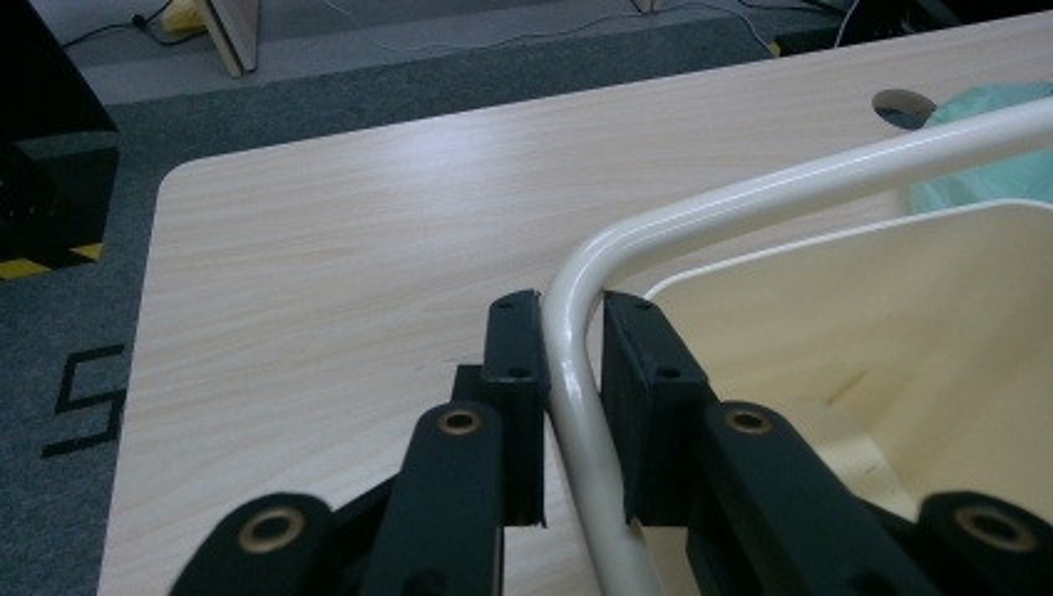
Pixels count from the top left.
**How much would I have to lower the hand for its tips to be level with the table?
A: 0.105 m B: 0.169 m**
B

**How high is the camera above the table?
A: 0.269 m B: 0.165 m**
A

